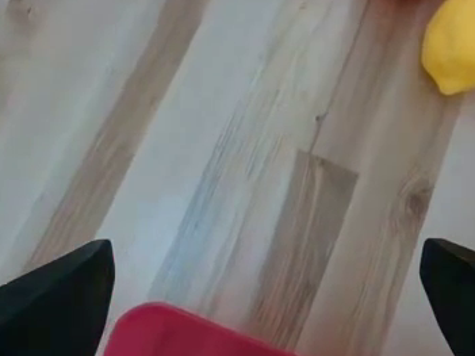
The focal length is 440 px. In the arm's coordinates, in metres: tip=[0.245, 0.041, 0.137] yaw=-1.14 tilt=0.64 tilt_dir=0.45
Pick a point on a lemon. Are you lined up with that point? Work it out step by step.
Lemon: at (474, 26)
Going straight down, the gripper lands at: (250, 294)
Offset right in the picture ≈ 0.125 m
Offset up in the picture ≈ 0.141 m
Picture right, in the arm's axes = (cos(yaw), sin(yaw)) = (cos(-1.14), sin(-1.14)) = (0.418, -0.909)
Picture up, in the arm's axes = (-sin(yaw), cos(yaw)) = (0.909, 0.418)
Move = offset right × picture right + offset up × picture up = 0.125 × (0.418, -0.909) + 0.141 × (0.909, 0.418) = (0.180, -0.055) m
New position = tip + move = (0.245, 0.041) + (0.180, -0.055) = (0.425, -0.014) m
Distance to move = √(0.180² + (-0.055)²) = 0.188 m
Lined up (within 0.02 m)? 0.188 ≥ 0.02, so no
